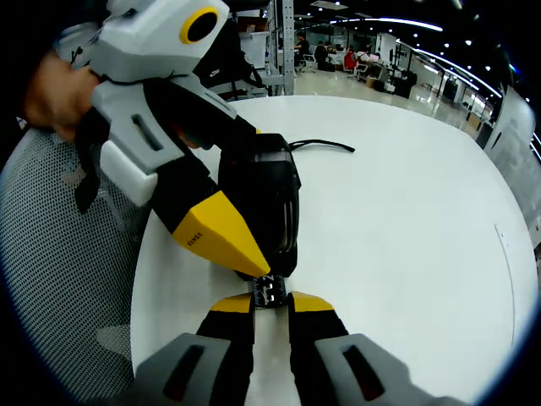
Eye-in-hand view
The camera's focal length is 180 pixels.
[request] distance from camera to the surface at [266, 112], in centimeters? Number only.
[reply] 31.3
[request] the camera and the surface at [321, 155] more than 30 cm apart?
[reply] no
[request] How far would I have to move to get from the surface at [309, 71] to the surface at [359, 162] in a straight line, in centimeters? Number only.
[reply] 518.6
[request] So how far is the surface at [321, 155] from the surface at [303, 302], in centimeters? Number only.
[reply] 18.8
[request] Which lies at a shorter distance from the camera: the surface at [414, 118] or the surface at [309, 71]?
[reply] surface at [414, 118]
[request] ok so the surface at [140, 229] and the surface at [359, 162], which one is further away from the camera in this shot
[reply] surface at [359, 162]
